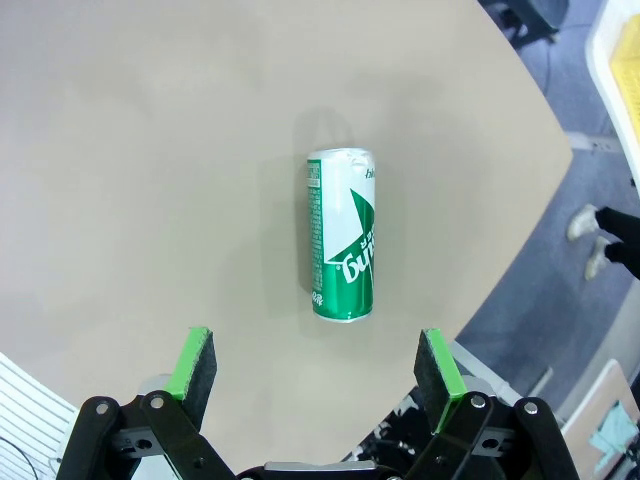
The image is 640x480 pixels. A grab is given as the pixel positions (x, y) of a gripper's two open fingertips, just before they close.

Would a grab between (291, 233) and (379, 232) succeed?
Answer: Yes

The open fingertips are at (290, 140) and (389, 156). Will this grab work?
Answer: No

